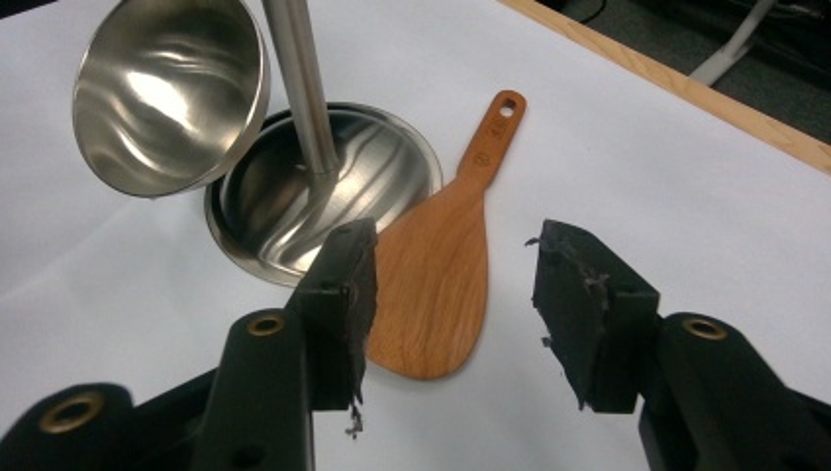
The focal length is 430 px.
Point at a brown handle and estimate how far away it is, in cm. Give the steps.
Position in the image: (488, 144)
Edges: (476, 130), (508, 145)
Size in the image = √((508 - 476)² + (145 - 130)²) = 35 px
Physical size ≈ 2.4 cm
Distance from the camera = focal length · physical size / size in the image = 430 · 2.4 / 35 = 29.5 cm
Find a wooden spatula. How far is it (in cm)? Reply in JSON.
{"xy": [432, 250], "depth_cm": 24.1}
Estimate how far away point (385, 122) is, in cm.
29.9
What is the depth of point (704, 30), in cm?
149.4
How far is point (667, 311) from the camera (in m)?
0.23
